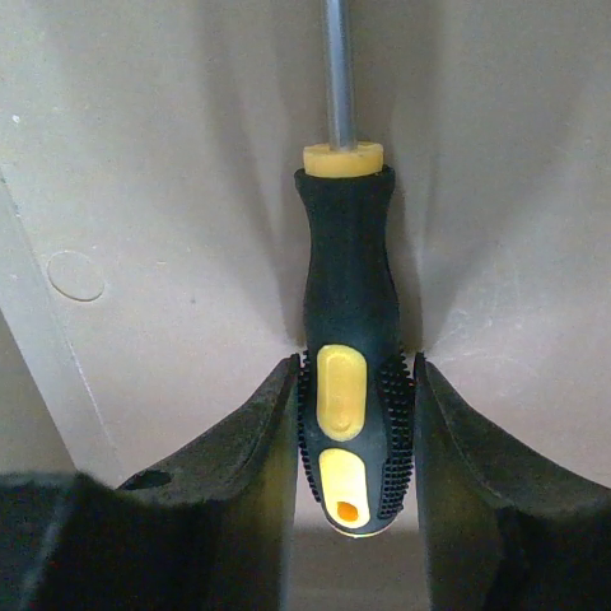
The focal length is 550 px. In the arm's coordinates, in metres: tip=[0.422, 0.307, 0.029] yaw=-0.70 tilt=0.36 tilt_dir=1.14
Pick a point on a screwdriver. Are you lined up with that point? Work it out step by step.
Screwdriver: pixel (354, 391)
Spot straight below the gripper: (362, 349)
Gap right in the picture ≈ 0.002 m
Gap up in the picture ≈ 0.016 m, after correcting for the viewing angle (in raw pixels, the point is below the landing spot)
Picture right, in the arm's axes = (cos(yaw), sin(yaw)) = (cos(-0.70), sin(-0.70)) = (0.765, -0.644)
Picture up, in the arm's axes = (-sin(yaw), cos(yaw)) = (0.644, 0.765)
Move = gap right * picture right + gap up * picture up = 0.002 * (0.765, -0.644) + 0.016 * (0.644, 0.765) = (0.012, 0.011) m
Target = tip + move = (0.422, 0.307) + (0.012, 0.011) = (0.434, 0.318) m
Length of the move = sqrt(0.012^2 + 0.011^2) = 0.016 m
Lined up (within 0.02 m)? 0.016 < 0.02, so yes
